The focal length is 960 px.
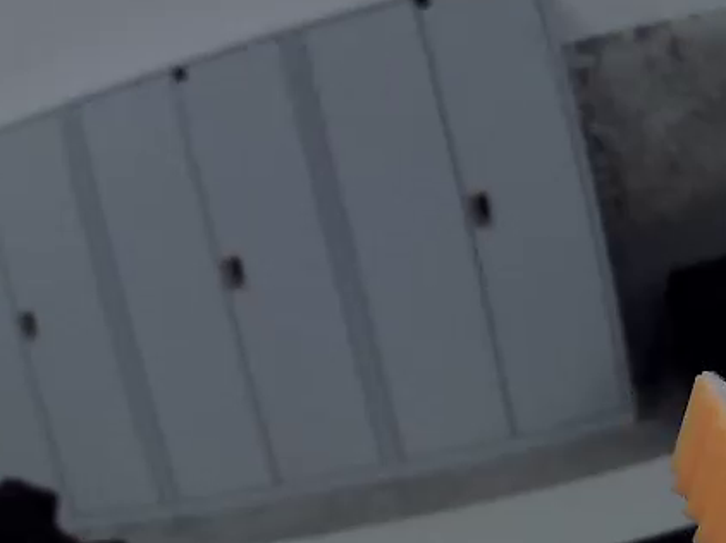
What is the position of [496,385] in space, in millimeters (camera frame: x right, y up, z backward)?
(516, -441, -3633)

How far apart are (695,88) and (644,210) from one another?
0.589 meters

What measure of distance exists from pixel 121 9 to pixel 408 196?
154.3 centimetres

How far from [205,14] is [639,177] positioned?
198.6 centimetres

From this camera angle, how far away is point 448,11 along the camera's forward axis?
3483 millimetres

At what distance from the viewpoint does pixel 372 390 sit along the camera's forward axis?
12.197 ft

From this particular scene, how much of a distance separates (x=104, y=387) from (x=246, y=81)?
1.427m

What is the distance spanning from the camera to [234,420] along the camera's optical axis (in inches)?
150.93

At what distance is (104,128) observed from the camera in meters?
3.790

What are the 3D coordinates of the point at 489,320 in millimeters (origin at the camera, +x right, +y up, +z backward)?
(481, -187, -3601)

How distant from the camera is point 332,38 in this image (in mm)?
3571

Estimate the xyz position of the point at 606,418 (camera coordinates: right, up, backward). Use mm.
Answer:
(956, -576, -3576)

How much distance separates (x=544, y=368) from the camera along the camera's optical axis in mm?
3592

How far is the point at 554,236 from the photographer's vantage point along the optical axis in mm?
3508

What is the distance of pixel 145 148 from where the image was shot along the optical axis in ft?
12.349

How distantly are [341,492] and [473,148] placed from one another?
1.458 metres

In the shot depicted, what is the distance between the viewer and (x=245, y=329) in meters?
3.777

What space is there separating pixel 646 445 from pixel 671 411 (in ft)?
1.153
